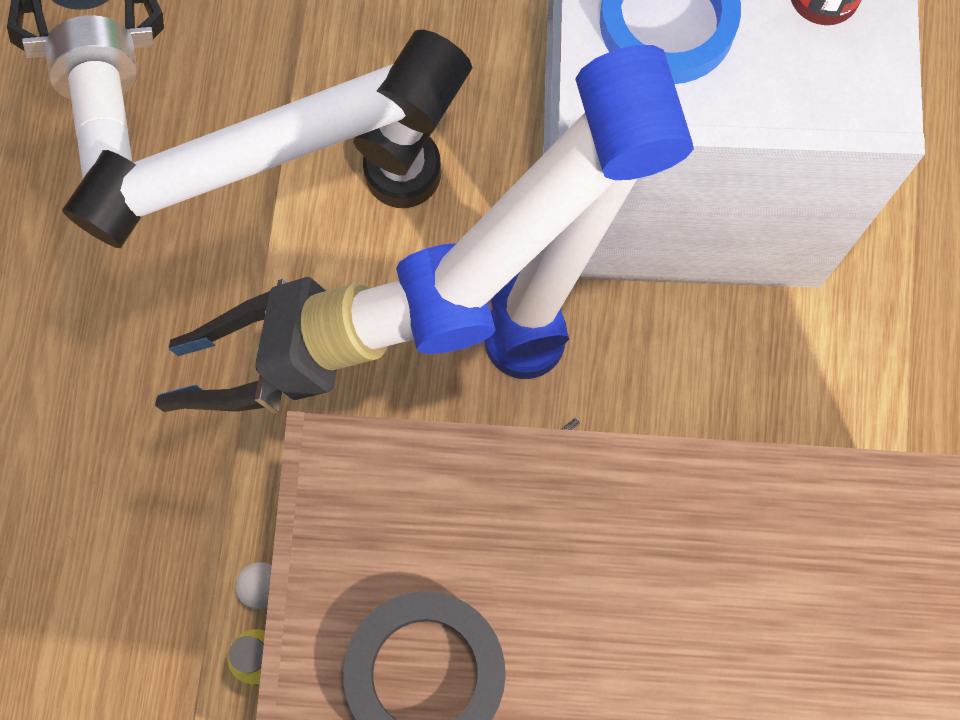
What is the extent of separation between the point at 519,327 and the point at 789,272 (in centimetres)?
28.1

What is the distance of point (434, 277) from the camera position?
1.040m

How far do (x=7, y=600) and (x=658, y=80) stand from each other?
1.494 meters

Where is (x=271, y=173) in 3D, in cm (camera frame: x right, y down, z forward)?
(-32.2, -28.8, 221.2)

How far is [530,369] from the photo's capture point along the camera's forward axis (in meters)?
1.352

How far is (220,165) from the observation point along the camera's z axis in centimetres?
120.3

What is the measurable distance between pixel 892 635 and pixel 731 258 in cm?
41.3

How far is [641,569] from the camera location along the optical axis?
106.4 centimetres

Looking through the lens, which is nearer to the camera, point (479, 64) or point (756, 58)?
point (756, 58)

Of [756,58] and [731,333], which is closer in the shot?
[756,58]

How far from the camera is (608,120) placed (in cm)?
88.7

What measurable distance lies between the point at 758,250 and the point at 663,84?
446 mm

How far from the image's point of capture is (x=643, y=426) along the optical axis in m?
1.373

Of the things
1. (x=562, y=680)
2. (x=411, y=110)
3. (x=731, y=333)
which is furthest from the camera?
(x=731, y=333)

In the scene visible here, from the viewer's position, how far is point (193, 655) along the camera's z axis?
2030 mm

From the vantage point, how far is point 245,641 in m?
1.188

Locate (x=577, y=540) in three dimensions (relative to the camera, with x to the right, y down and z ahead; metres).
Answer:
(0.073, 0.135, 1.069)
